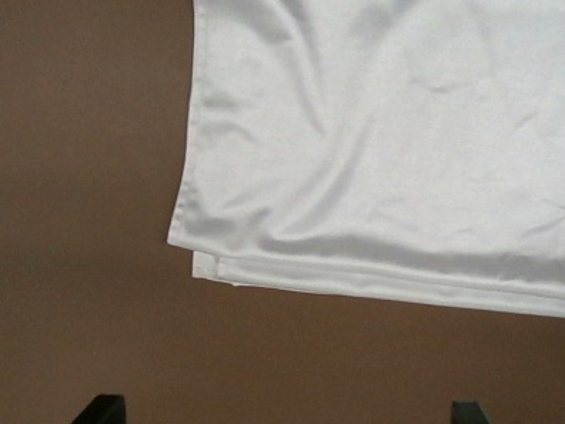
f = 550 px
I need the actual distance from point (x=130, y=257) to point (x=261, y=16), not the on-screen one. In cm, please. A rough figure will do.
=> Somewhere around 29 cm.
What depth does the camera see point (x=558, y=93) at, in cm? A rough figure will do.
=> Roughly 52 cm.
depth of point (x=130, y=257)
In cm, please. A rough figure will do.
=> Point (x=130, y=257) sits about 61 cm away.
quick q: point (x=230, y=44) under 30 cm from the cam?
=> No
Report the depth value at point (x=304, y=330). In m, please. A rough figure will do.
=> Point (x=304, y=330) sits about 0.59 m away.
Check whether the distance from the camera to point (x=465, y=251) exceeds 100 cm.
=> No
